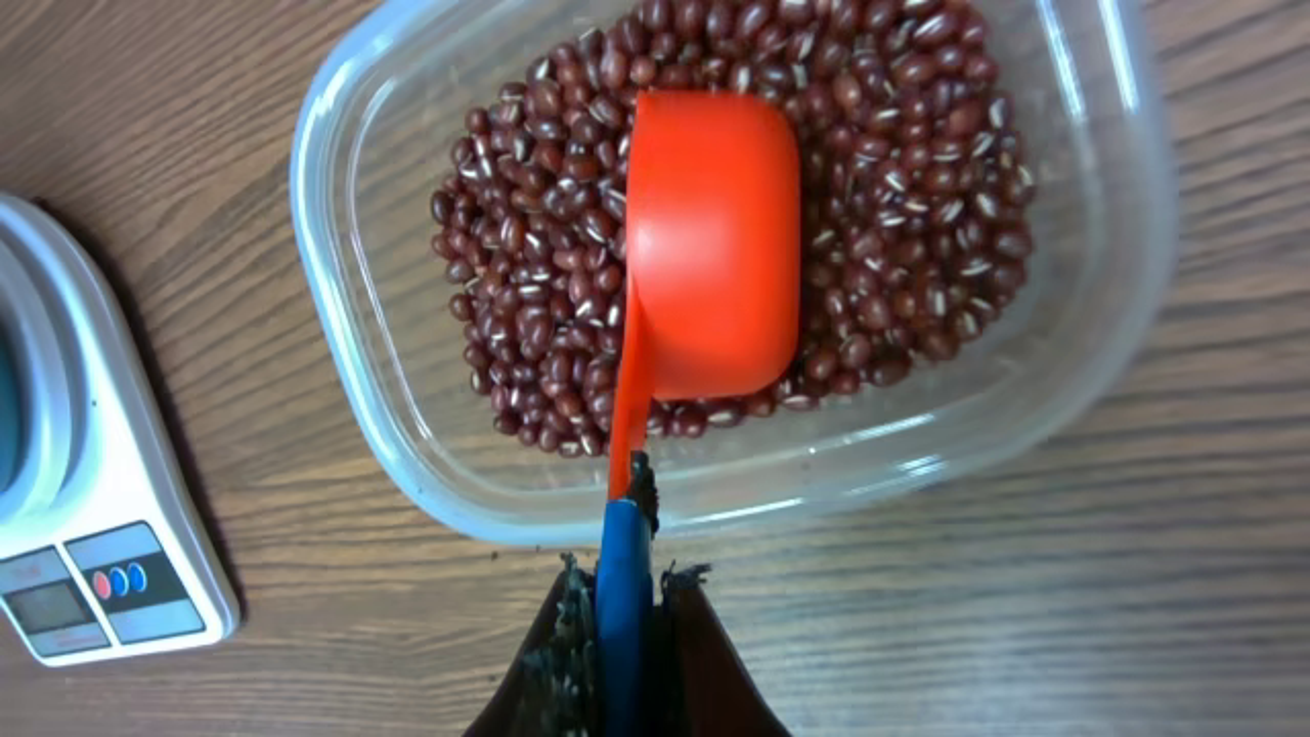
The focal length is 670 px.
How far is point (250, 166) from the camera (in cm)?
25.0
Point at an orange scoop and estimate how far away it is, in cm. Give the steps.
Pixel: (717, 160)
Opposite edges: (626, 293), (796, 304)
Apparent span = √((796 - 626)² + (304 - 293)²) = 170 px
Real span ≈ 3.1 cm
Distance from the camera = focal length · real span / apparent span = 670 · 3.1 / 170 = 12.2 cm
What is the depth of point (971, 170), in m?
0.129
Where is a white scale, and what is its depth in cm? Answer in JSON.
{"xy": [115, 590], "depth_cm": 29.9}
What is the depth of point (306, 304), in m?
0.252
